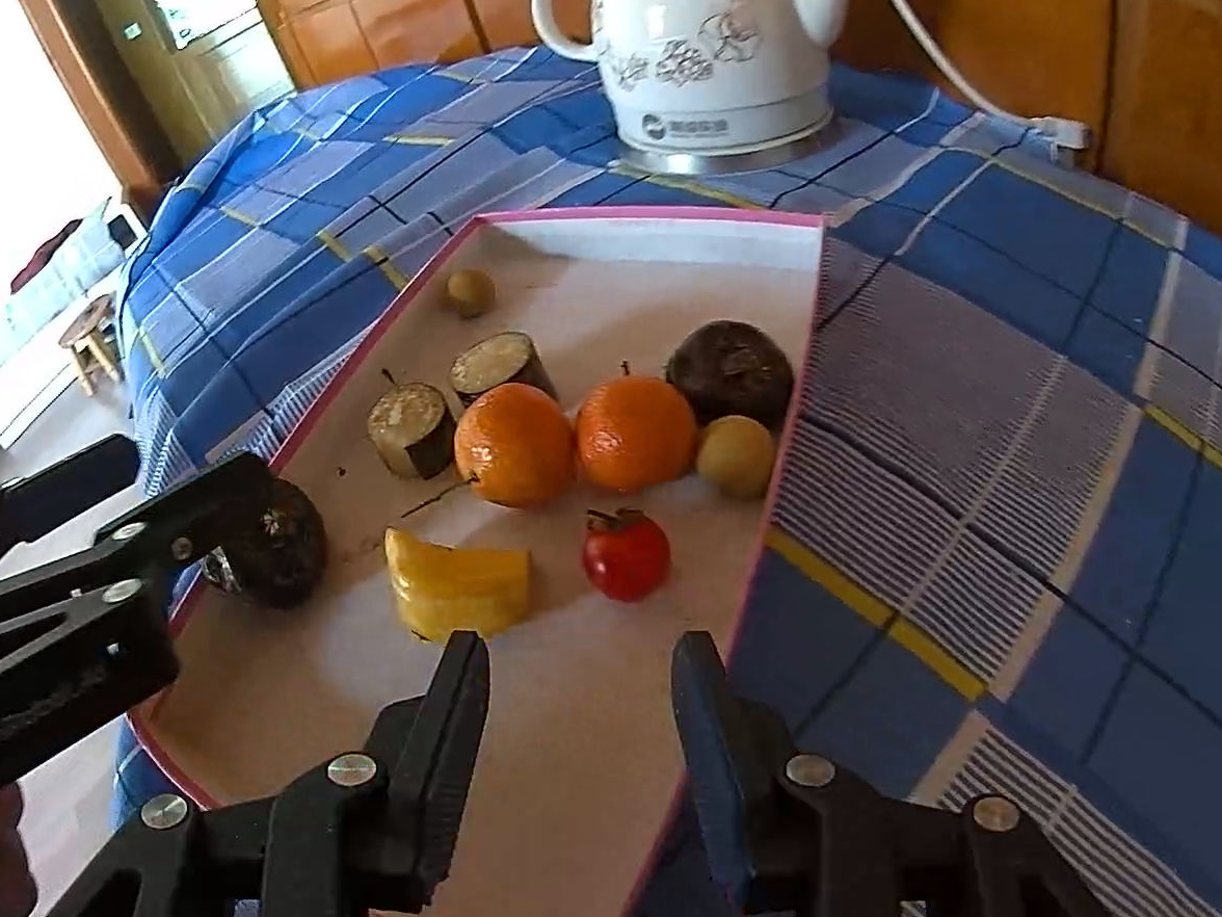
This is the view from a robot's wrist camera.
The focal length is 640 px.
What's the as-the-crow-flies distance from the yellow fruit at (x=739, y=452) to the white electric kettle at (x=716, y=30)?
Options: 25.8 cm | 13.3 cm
25.8 cm
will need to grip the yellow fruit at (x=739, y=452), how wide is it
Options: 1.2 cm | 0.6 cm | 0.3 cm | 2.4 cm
2.4 cm
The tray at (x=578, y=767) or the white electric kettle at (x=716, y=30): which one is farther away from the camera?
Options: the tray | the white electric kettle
the white electric kettle
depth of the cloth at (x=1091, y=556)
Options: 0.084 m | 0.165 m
0.165 m
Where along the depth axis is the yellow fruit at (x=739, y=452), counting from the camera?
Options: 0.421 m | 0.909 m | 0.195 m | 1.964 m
0.195 m
